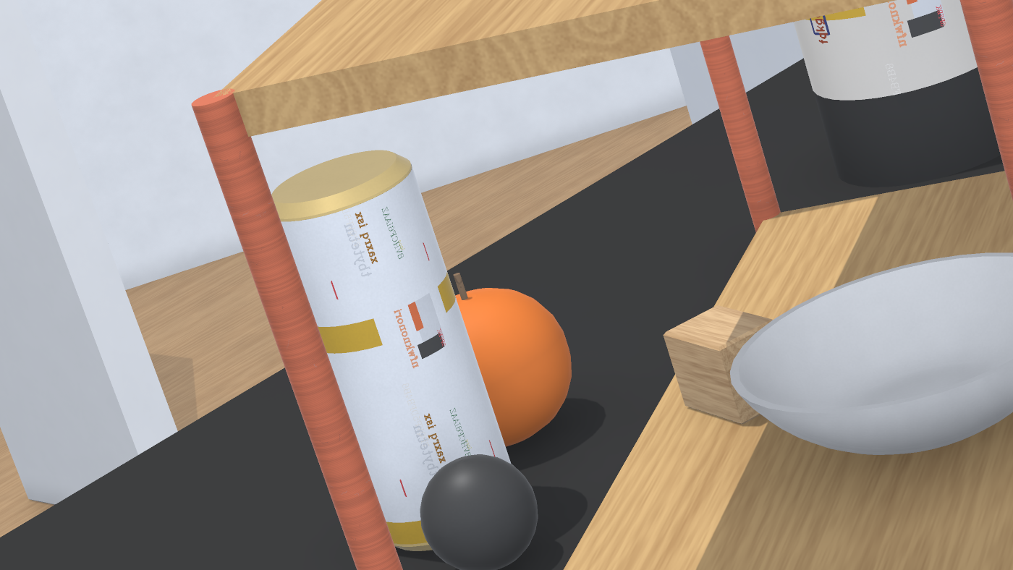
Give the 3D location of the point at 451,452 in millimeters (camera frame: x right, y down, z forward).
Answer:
(-19, 58, 1003)

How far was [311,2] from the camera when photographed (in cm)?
442.8

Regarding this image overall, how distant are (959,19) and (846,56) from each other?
0.05 meters

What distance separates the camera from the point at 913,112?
3.973 ft

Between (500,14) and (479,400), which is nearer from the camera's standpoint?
(500,14)

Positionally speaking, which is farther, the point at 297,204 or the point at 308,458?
the point at 308,458

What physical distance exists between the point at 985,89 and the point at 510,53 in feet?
0.40

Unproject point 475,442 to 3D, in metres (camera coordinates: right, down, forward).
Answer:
(-0.011, 0.055, 1.008)

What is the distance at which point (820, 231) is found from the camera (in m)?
1.17

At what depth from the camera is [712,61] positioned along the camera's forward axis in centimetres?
117.7

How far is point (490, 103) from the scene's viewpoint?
177.33 inches

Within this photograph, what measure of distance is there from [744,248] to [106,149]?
3333 millimetres

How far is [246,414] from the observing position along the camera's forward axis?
1.21 metres

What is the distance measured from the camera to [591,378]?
112.6 centimetres

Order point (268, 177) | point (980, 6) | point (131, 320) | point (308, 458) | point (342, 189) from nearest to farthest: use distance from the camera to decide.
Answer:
point (980, 6), point (342, 189), point (308, 458), point (131, 320), point (268, 177)

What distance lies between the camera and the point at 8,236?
3.49 m

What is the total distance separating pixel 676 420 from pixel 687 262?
0.20m
